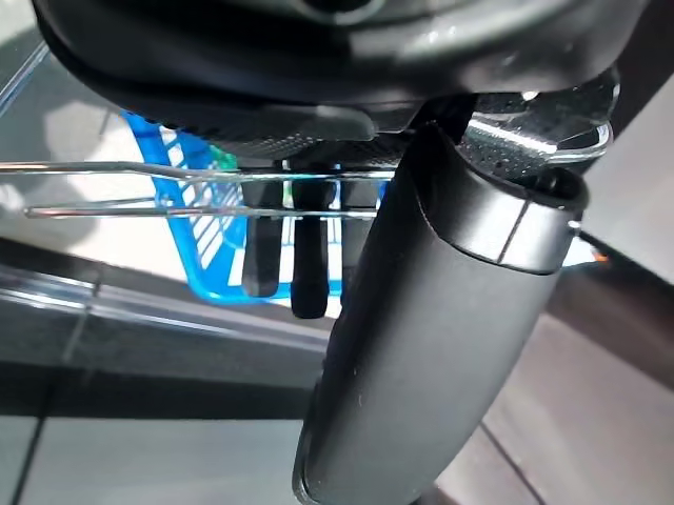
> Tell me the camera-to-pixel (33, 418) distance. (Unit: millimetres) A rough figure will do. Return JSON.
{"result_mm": 656}
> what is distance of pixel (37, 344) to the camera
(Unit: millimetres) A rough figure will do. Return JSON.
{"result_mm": 582}
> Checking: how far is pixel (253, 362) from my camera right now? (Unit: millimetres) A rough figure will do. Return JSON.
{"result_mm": 793}
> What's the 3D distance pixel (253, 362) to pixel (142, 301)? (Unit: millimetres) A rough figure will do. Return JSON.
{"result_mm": 281}
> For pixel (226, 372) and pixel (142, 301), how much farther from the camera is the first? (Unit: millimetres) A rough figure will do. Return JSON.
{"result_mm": 146}
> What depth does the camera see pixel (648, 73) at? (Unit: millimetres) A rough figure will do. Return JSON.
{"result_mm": 673}
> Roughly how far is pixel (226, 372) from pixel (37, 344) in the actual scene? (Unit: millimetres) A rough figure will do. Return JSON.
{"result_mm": 348}
